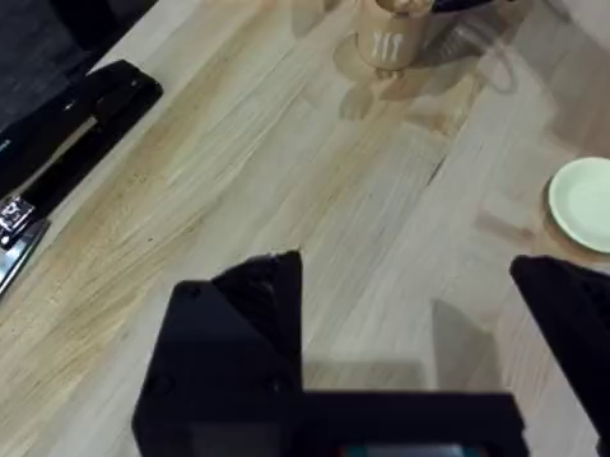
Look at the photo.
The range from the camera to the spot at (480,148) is thirty-nine centimetres.
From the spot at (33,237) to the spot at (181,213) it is eleven centimetres.
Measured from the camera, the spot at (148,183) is thirty-eight centimetres away.
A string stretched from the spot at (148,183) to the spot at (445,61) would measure twenty-eight centimetres.
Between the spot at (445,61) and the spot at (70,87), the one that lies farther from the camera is the spot at (445,61).
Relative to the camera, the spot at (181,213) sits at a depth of thirty-seven centimetres.
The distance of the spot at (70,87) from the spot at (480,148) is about thirty-three centimetres.
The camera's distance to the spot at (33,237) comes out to thirty-six centimetres.
